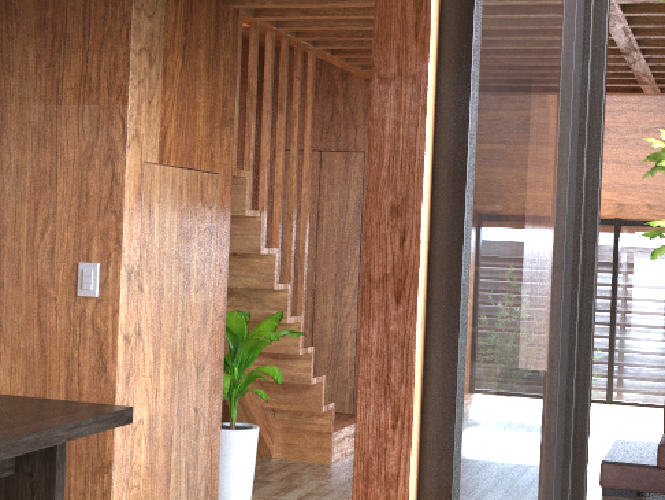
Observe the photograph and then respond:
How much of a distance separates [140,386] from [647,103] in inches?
209

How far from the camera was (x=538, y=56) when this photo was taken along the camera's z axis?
3109 mm

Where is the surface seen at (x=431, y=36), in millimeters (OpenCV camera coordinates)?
(164, -353, 2004)

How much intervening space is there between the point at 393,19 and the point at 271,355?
15.5 ft

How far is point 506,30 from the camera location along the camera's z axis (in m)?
2.69

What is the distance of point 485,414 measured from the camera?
2.65 meters

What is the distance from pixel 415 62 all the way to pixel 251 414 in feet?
16.2

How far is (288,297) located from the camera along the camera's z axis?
243 inches

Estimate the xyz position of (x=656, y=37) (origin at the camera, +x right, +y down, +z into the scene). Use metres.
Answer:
(1.50, -0.98, 5.58)

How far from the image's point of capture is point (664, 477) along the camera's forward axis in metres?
6.30

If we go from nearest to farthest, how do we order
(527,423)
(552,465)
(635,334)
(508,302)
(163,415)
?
(508,302)
(527,423)
(552,465)
(163,415)
(635,334)

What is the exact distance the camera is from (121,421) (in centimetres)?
396

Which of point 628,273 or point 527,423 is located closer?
point 527,423

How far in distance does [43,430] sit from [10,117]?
1.57 m

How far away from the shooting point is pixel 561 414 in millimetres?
3871

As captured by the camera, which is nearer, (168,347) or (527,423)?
(527,423)

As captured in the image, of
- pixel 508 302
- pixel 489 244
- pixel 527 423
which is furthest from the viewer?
pixel 527 423

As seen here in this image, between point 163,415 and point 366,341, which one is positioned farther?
point 163,415

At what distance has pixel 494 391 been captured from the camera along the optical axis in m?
2.75

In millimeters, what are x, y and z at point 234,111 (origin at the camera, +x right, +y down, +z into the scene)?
(-435, -616, 5417)

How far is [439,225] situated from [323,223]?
5.74 metres

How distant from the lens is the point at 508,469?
2.97 metres

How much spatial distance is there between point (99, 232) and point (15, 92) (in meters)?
0.64
